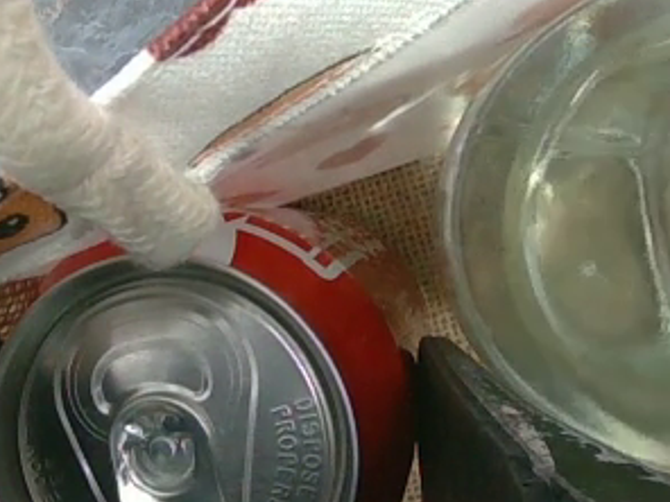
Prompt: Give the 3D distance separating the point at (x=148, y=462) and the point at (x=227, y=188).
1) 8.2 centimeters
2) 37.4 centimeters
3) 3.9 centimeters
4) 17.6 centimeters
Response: 3

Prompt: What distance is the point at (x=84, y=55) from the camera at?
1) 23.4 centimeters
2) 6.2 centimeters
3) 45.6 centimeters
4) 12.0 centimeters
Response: 1

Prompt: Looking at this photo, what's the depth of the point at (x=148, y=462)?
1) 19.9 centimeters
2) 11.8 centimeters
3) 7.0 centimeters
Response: 2

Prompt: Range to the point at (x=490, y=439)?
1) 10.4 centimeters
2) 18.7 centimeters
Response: 1

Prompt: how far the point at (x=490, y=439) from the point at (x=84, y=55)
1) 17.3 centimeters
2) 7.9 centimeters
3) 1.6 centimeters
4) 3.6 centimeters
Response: 1

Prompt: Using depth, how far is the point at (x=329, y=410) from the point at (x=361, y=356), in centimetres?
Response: 1.0 centimeters

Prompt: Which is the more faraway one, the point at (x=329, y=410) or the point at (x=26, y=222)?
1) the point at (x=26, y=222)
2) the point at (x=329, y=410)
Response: 2

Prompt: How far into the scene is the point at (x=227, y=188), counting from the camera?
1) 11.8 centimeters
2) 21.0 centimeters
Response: 1

